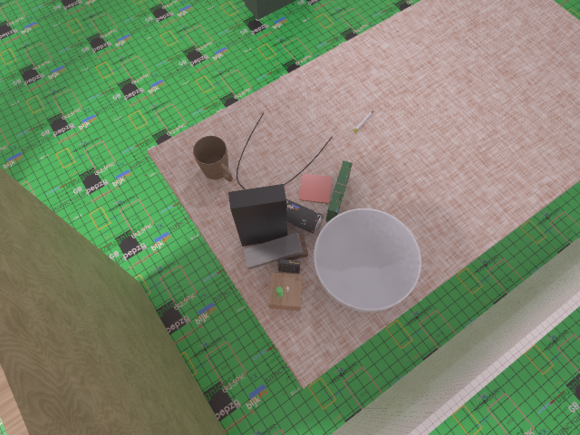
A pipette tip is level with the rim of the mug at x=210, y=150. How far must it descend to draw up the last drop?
About 8.7 cm

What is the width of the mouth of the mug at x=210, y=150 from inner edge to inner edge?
About 8.1 cm

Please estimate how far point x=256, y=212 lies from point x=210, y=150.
About 32.6 cm

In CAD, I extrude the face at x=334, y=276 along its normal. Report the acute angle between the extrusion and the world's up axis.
About 37°

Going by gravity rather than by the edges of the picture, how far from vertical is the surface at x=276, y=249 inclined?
About 77°

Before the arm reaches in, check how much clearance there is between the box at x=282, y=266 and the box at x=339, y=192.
About 14.3 cm

